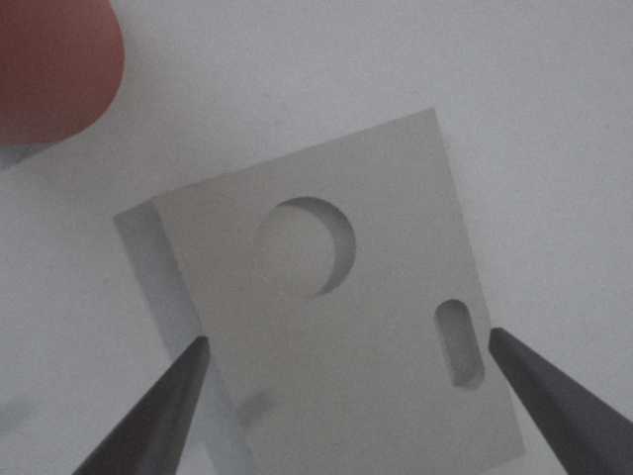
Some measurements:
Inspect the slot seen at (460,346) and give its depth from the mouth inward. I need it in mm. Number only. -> 5
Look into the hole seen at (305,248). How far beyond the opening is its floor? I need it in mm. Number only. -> 4
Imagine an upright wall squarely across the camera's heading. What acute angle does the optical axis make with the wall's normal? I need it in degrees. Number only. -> 79
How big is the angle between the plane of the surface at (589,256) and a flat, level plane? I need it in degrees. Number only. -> 0
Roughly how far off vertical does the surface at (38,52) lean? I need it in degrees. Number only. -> 7
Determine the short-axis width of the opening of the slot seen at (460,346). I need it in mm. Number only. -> 12
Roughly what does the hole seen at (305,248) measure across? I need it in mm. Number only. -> 30
